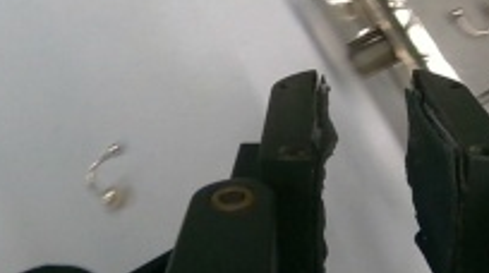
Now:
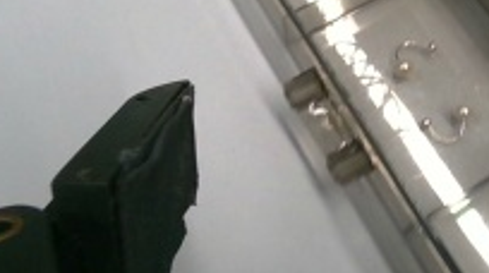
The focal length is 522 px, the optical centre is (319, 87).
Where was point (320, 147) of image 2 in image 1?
[337, 35]
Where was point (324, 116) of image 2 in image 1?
[343, 4]
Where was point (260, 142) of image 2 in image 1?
[274, 34]
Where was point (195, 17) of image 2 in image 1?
out of view
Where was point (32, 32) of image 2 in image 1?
out of view
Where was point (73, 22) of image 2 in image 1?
out of view
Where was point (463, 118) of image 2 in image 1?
out of view
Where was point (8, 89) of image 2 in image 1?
out of view
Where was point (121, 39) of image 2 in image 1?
out of view
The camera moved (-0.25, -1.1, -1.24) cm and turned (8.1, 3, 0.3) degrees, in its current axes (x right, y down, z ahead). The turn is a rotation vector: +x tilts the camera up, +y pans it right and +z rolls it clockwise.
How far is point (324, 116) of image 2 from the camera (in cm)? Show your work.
Match in image 1: (343, 4)
Lens distortion: small
Without the rotation = (343, 4) rotated by (-8.1, -3, -0.3) degrees = (315, 78)
Disparity in y = 78 − 116 = -38 px
Pixels from centre = 78 − 87 = -9 px
Depth = (focal length × move down − pixels from centre × move ahead) / disparity = (522 × (-1.1) − (-9) × (-1.24)) / (-38) = (-574.2 − 11.16) / (-38) = -585.36 / (-38) = 15.4 cm
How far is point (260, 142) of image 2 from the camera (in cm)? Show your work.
Match in image 1: (274, 34)
Lens distortion: small
Without the rotation = (274, 34) rotated by (-8.1, -3, -0.3) degrees = (246, 108)
Disparity in y = 108 − 142 = -34 px
Pixels from centre = 108 − 87 = 21 px
Depth = (focal length × move down − pixels from centre × move ahead) / disparity = (522 × (-1.1) − 21 × (-1.24)) / (-34) = (-574.2 − (-26.04)) / (-34) = -548.16 / (-34) = 16.1 cm
